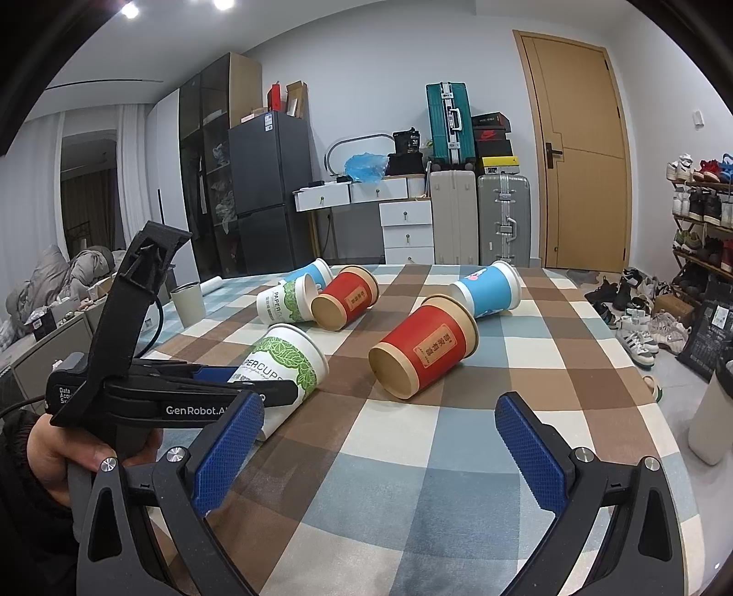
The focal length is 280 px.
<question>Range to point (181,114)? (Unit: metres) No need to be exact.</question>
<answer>around 2.03 m</answer>
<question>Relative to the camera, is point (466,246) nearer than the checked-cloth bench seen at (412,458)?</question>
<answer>no</answer>
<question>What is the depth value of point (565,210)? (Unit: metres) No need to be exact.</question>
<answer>around 1.94 m</answer>
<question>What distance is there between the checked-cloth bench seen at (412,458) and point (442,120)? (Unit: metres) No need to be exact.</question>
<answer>around 2.03 m</answer>
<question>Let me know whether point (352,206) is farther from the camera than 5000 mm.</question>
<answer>no</answer>
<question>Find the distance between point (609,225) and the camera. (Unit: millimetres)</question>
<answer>around 1833 mm</answer>
